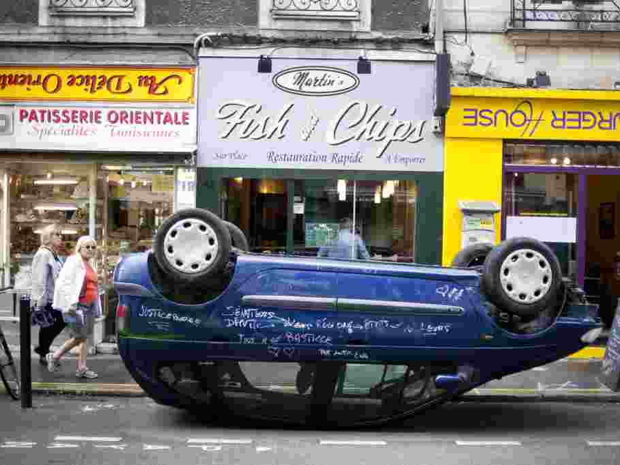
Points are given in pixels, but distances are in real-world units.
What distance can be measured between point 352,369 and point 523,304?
5.39ft

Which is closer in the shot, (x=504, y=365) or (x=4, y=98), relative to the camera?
(x=504, y=365)

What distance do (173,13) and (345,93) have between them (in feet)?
9.36

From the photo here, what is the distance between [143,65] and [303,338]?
6504 millimetres

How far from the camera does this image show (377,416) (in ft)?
26.3

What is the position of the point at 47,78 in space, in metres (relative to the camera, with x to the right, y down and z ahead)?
(-3.91, -2.29, 12.68)

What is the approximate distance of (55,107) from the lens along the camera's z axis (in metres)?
12.6

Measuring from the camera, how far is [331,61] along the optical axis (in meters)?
12.7

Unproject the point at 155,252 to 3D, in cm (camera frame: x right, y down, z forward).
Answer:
(-137, 18, 757)

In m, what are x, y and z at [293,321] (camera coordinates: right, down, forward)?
(-0.15, 0.79, 7.60)

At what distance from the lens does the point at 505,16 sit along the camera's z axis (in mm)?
12768

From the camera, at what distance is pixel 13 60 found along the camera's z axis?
1276cm

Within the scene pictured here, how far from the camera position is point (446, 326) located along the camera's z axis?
7.66m

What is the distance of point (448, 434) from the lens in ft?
26.4

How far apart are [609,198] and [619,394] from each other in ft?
15.9

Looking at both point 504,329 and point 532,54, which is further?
point 532,54

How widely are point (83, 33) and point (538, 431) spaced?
8.68 meters

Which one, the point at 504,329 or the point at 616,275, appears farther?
the point at 616,275

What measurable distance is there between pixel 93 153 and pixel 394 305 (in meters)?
6.37

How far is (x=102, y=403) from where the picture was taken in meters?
9.32

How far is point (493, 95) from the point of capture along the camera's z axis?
12489 millimetres
